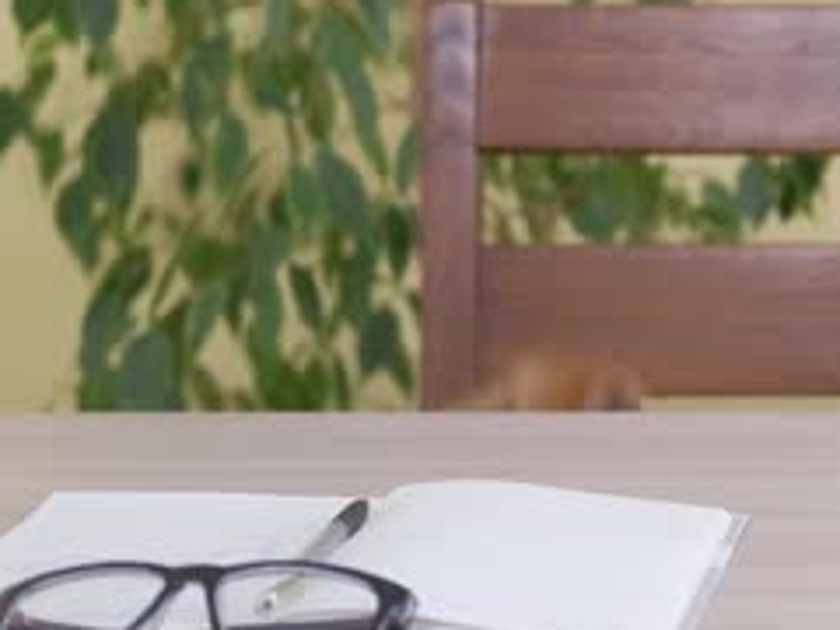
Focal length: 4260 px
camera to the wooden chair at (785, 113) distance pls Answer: about 2.18 metres
